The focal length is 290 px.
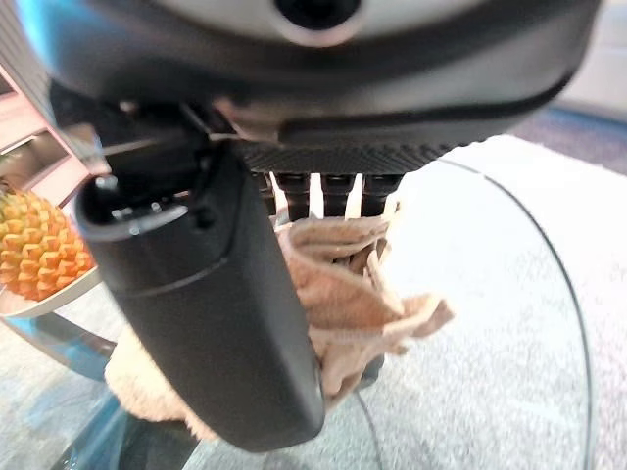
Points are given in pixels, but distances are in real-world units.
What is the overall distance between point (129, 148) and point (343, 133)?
0.039m

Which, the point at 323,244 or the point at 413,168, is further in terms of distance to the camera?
the point at 323,244

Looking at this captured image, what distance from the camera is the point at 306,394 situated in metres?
0.088

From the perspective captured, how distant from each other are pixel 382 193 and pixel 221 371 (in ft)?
0.281

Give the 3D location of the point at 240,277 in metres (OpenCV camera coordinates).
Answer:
(-0.016, 0.007, 0.064)

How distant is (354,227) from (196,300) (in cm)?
8.3

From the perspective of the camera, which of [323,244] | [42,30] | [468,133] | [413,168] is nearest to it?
[42,30]

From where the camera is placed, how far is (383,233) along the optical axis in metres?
0.131

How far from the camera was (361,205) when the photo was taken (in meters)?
0.128

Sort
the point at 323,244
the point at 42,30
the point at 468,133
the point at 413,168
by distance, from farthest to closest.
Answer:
the point at 323,244, the point at 413,168, the point at 468,133, the point at 42,30

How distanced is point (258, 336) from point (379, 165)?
0.055m

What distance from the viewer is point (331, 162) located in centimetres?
7.9

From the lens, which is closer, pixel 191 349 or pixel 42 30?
pixel 42 30

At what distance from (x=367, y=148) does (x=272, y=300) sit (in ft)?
0.144

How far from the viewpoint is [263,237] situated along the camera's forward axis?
71 mm

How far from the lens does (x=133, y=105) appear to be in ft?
0.167

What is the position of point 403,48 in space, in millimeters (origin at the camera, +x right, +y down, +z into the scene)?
(13, -29, 44)

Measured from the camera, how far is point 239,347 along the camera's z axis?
0.070 meters

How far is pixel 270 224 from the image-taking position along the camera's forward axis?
7.7 centimetres

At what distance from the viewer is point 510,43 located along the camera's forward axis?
4.4 centimetres

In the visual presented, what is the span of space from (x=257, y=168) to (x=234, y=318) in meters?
0.040

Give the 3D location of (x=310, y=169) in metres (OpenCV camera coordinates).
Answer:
(-0.001, -0.021, 0.084)
